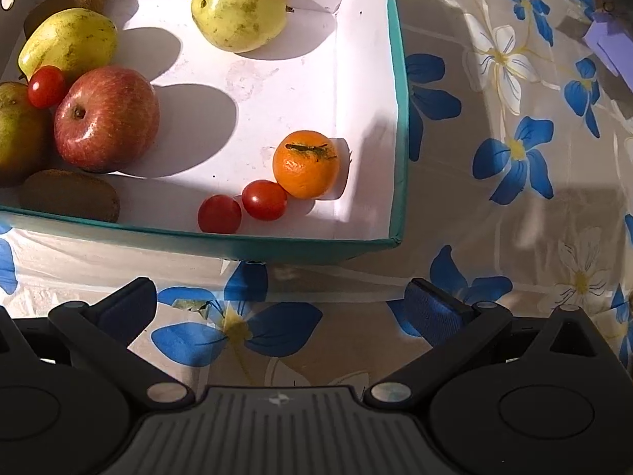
If the centre marker had to be moved to sit on the green-brown apple at (1, 135), should the marker go left or right?
Left.
After rotating the frame by 180°, which direction from the mandarin at (305, 164), right or left, would you look to find the red apple at (106, 120)?
Right.
If the camera rolled a half turn around its lens axis, which side of the image would the green-brown apple at (1, 135) be on, right or left?
Right.
To lose sight of the red apple at (106, 120) as quickly as possible by panning, which way should the camera go, left or right?
Right.
